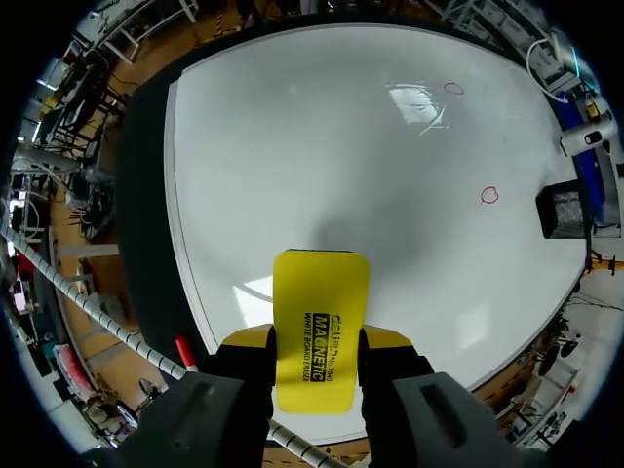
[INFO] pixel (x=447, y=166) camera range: 17.8 cm
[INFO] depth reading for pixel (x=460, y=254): 17.8 cm
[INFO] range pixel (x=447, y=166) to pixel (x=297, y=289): 19.8 cm
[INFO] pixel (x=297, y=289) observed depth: 9.4 cm
